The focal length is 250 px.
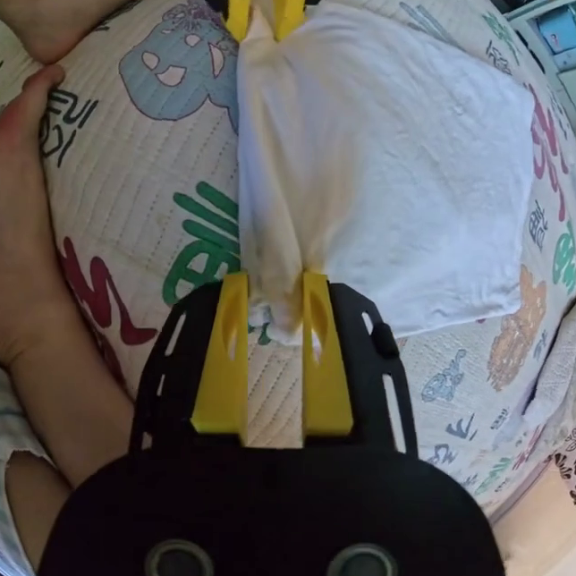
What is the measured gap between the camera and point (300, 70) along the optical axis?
0.486 feet

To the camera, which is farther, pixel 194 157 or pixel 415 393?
pixel 415 393

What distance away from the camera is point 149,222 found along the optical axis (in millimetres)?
153

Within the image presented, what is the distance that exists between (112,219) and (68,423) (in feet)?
0.503

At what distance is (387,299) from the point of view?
20.3 centimetres

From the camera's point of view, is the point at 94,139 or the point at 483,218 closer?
the point at 94,139

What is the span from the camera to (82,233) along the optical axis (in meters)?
0.144

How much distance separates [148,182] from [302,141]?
0.112 metres

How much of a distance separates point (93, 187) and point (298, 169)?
15.0cm

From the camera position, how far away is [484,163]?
203 mm

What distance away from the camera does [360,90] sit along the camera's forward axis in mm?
161

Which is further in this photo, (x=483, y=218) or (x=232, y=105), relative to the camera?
(x=483, y=218)

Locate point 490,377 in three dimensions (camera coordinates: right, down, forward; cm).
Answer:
(29.1, 12.9, 28.1)

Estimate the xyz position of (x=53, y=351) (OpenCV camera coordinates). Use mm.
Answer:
(-170, 48, 131)

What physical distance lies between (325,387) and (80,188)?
20.2 centimetres

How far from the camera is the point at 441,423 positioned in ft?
0.877

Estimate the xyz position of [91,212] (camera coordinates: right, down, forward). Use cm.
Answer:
(-14.1, -5.4, 14.2)

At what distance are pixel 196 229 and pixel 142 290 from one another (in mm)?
59

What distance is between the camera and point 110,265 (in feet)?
0.504

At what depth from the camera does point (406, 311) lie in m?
0.212

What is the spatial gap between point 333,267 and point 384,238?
0.050 metres
